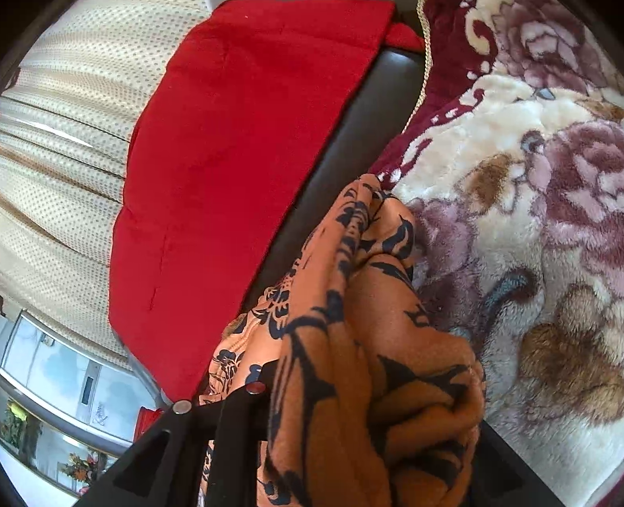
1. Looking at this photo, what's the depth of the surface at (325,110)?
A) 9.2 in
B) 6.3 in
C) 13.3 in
C)
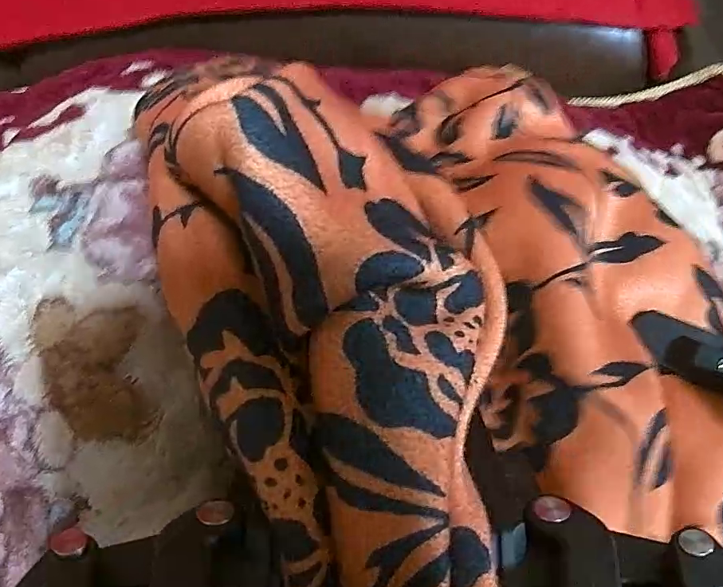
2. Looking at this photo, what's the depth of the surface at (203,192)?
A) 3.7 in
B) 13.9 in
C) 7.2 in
A)
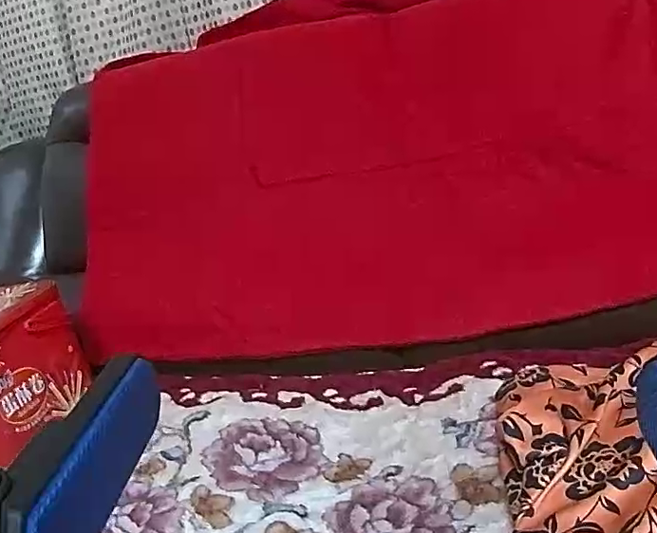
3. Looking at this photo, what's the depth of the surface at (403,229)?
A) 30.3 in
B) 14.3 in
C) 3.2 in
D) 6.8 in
A)
